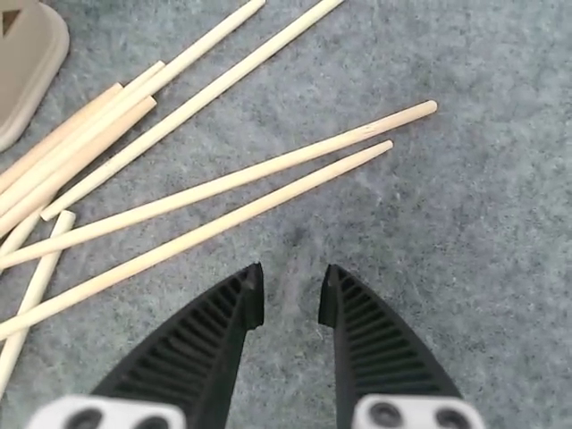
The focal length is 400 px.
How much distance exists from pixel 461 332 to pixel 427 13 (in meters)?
0.143

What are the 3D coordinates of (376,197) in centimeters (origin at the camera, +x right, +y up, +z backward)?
(4.0, 0.5, -17.1)

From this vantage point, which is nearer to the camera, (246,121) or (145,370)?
(145,370)

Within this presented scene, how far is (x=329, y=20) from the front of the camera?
0.613 ft

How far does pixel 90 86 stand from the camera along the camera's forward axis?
17.3cm

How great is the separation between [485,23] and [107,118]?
176 mm

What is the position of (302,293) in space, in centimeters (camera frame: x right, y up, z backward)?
(0.8, -3.3, -16.2)

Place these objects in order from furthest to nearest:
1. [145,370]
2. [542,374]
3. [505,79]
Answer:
[505,79] → [542,374] → [145,370]

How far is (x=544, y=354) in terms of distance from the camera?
162 mm

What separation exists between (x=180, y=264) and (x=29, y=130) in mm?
84

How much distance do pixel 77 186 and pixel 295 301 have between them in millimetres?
98

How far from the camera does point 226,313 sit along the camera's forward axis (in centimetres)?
11.0

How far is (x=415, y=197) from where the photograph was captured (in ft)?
0.566

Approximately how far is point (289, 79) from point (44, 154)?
0.105 m

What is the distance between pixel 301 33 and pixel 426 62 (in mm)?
58

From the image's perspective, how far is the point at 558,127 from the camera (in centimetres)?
18.3

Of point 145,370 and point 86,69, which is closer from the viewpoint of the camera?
point 145,370

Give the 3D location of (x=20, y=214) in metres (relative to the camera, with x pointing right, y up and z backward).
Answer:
(-0.100, -0.002, -0.156)

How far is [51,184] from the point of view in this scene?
0.159 m

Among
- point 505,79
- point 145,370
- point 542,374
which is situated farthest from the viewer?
point 505,79

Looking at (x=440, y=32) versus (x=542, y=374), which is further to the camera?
(x=440, y=32)

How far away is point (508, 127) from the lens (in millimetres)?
182

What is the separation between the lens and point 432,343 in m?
0.161
